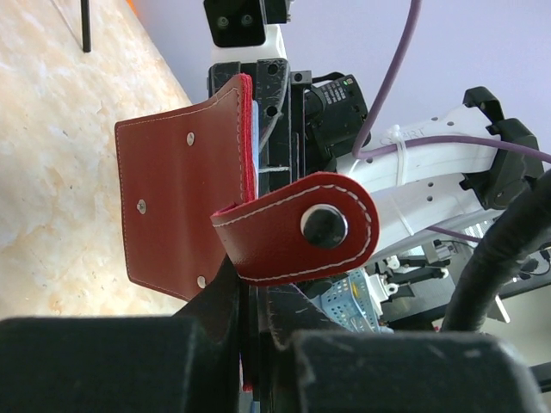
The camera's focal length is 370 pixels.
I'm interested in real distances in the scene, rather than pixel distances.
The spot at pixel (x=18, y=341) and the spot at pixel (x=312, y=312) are 6.7 centimeters apart.
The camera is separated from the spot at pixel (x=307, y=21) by 68.1 centimeters.
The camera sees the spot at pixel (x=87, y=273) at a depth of 30.3 centimeters.
